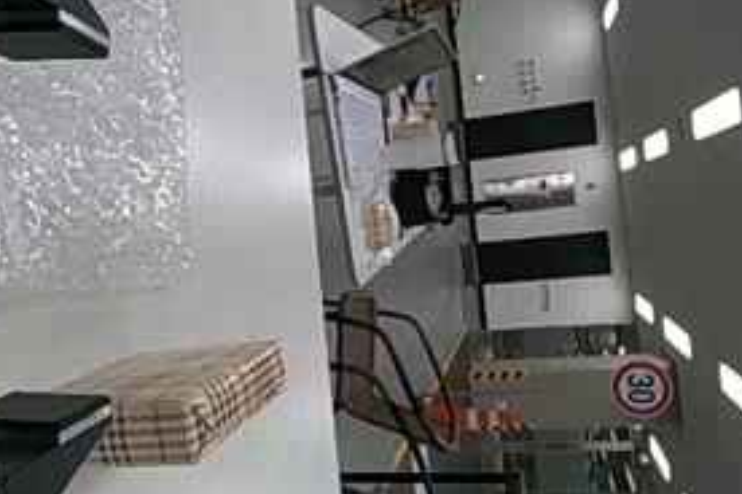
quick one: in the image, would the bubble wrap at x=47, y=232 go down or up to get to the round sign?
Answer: down
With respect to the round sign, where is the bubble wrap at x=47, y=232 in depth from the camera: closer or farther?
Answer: closer
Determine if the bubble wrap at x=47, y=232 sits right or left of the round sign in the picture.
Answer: left
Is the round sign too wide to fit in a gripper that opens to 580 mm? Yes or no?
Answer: no
